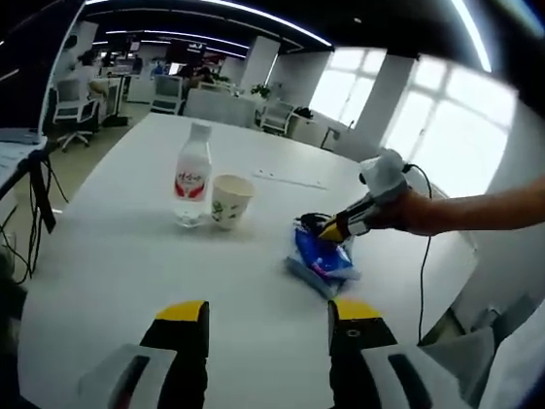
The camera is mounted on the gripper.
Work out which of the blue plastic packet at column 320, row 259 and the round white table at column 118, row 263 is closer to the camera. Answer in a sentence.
Checking the blue plastic packet at column 320, row 259 against the round white table at column 118, row 263, the one with less depth is the round white table.

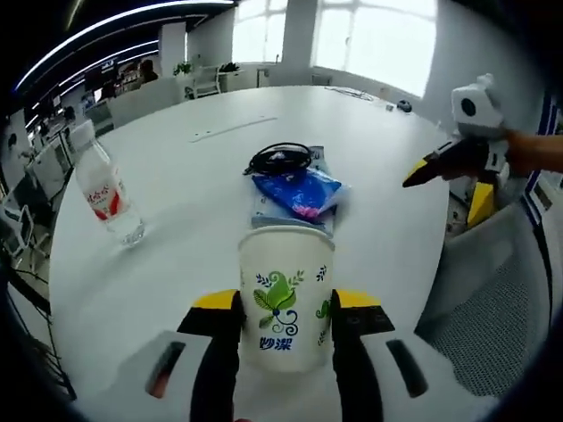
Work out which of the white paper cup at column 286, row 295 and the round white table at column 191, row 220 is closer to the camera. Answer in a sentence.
Checking the white paper cup at column 286, row 295 against the round white table at column 191, row 220, the one with less depth is the white paper cup.

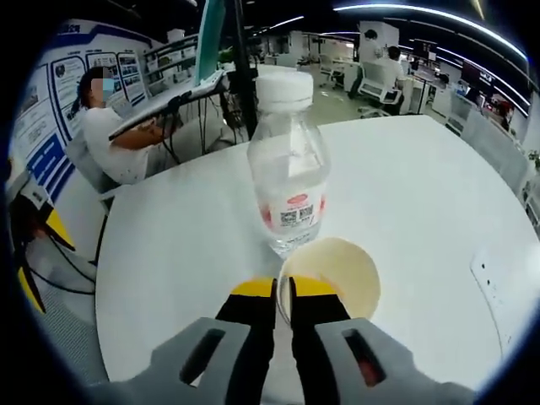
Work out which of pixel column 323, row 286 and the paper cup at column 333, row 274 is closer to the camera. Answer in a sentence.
Checking pixel column 323, row 286 against the paper cup at column 333, row 274, the one with less depth is pixel column 323, row 286.

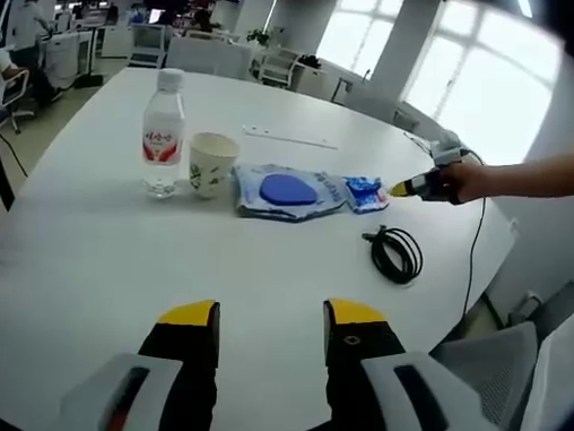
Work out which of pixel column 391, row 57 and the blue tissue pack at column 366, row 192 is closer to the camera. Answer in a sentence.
Checking pixel column 391, row 57 against the blue tissue pack at column 366, row 192, the one with less depth is the blue tissue pack at column 366, row 192.

